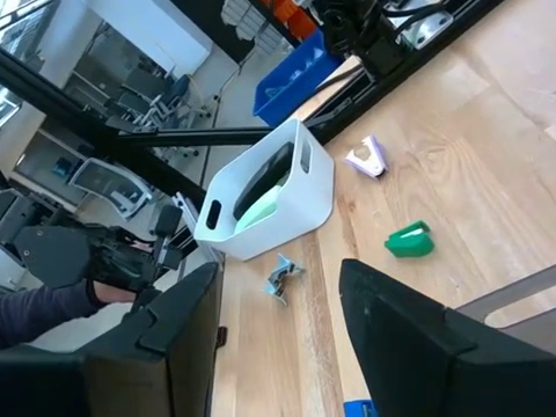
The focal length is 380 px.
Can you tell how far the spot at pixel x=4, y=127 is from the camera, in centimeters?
approx. 395 cm

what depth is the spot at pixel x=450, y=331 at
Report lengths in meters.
approx. 0.07 m

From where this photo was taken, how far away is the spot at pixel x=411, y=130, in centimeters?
approx. 45 cm

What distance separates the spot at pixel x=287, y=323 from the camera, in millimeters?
approx. 416 mm

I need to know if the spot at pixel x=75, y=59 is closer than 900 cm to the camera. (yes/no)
yes

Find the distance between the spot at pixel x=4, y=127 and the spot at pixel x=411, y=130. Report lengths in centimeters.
approx. 486 cm

